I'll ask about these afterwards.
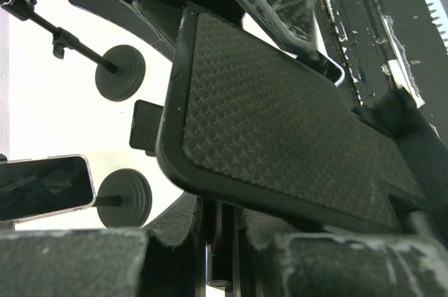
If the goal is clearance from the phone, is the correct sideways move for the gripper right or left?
Right
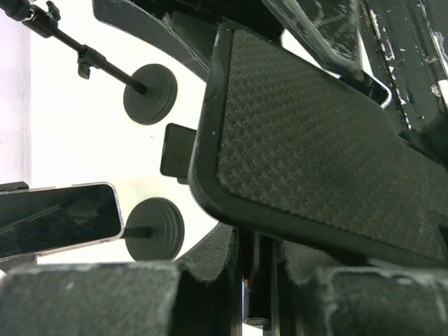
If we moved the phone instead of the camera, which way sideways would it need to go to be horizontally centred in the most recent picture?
Right
